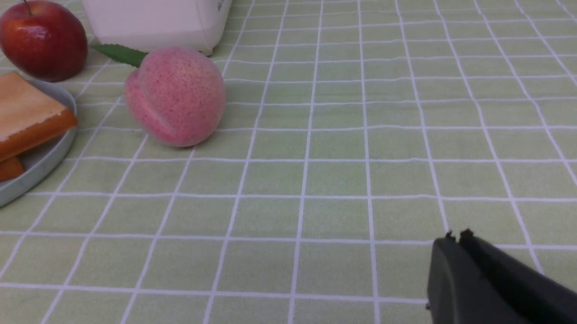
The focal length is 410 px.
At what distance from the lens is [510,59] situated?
0.400 metres

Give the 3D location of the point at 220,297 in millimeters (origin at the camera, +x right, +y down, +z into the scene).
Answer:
(-45, 76, 241)

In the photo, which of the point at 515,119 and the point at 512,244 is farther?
the point at 515,119

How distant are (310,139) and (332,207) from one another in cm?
7.6

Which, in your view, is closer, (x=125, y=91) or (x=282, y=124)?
(x=125, y=91)

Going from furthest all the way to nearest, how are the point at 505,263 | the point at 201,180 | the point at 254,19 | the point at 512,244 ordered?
the point at 254,19 → the point at 201,180 → the point at 512,244 → the point at 505,263

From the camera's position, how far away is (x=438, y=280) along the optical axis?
0.317 feet

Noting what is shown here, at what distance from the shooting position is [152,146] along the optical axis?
35.1cm

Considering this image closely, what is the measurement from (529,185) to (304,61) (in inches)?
9.81

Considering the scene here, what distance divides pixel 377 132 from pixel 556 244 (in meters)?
0.149

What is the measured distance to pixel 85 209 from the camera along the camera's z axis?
30.3 centimetres

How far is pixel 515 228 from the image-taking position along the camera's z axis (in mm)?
258

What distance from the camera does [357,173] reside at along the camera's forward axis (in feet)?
0.998

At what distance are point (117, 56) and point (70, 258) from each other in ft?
0.539

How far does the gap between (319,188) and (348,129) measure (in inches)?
2.83

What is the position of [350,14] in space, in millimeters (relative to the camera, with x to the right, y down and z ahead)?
(66, -193, 508)

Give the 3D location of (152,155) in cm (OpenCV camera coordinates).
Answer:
(-12.1, -1.1, 34.0)

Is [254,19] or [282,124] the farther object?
[254,19]

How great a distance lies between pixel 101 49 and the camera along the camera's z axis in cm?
33.2

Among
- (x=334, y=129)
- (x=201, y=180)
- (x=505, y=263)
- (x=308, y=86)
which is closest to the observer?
(x=505, y=263)

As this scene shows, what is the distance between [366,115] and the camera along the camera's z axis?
35.5cm

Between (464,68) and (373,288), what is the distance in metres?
0.259

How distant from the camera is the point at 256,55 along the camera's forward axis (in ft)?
1.485
